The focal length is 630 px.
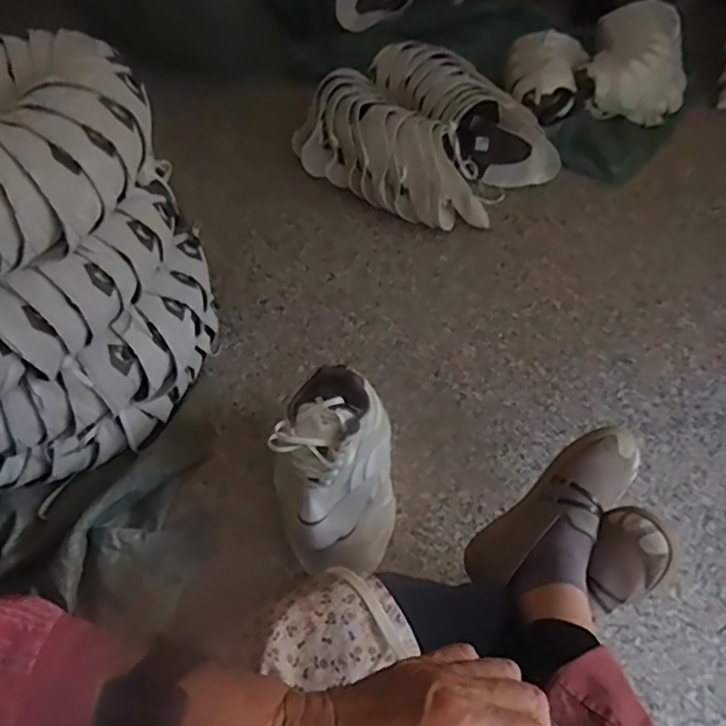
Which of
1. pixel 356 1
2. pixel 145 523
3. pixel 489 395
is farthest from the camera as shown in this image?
pixel 356 1

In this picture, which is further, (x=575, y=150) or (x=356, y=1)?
(x=356, y=1)

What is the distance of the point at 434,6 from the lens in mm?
1677

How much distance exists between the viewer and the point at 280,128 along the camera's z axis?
1.35 m

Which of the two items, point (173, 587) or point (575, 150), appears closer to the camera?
point (173, 587)

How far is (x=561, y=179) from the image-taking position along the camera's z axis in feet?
4.30

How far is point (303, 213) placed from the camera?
125.5 cm

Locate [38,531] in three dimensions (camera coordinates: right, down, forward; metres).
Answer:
(-0.445, 0.231, 0.859)

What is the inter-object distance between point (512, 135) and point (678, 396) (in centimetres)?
61.2

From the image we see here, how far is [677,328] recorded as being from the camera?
3.522 ft

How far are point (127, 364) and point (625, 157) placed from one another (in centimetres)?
110.3

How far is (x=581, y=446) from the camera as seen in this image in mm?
724

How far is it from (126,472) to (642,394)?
2.600 feet

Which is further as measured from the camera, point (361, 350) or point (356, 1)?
point (356, 1)

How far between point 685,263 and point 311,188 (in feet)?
2.42

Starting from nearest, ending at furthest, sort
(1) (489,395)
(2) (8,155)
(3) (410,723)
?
(3) (410,723) → (2) (8,155) → (1) (489,395)

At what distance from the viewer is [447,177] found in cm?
116.2

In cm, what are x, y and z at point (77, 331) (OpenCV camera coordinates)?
(-32.7, -3.6, 71.9)

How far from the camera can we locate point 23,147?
63.1cm

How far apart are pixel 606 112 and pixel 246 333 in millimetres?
948

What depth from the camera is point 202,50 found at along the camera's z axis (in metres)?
1.40

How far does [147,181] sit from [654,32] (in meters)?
1.17

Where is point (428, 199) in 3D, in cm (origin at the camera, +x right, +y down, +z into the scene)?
(12.2, -30.4, 116.4)
